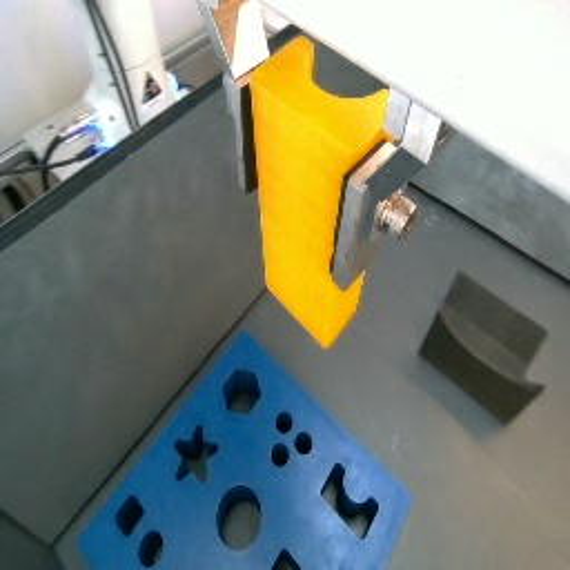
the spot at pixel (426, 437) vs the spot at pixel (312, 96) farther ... the spot at pixel (426, 437)
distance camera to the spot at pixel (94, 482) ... 38cm
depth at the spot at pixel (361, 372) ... 46cm
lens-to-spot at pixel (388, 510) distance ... 33cm
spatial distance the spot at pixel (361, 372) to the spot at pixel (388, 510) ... 15cm
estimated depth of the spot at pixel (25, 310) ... 35cm
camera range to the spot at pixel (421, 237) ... 57cm
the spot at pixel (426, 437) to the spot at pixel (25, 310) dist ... 45cm
